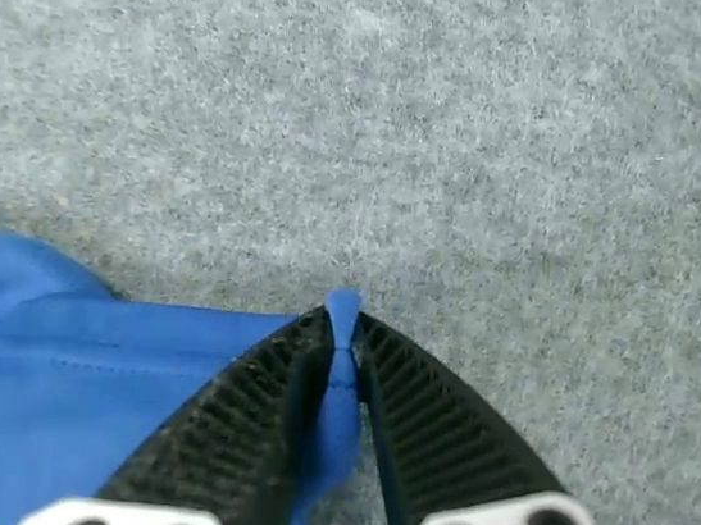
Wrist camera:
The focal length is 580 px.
Is the spot at (119, 81) nearer than 23 centimeters to the camera or not? Answer yes or no. -> yes
Tell me the distance between the spot at (447, 80) and the spot at (119, 81). -> 9.6 centimeters
How far away from the viewer does the spot at (405, 81) sit? -> 17.5 centimeters
From the camera's point of view, is the spot at (485, 318) or the spot at (342, 383) farther away? -> the spot at (485, 318)
Could you work out the distance between the spot at (342, 383) and the spot at (405, 81)? -> 9.4 centimeters
How far is the spot at (485, 318) to the spot at (349, 218)? -> 5.0 centimeters
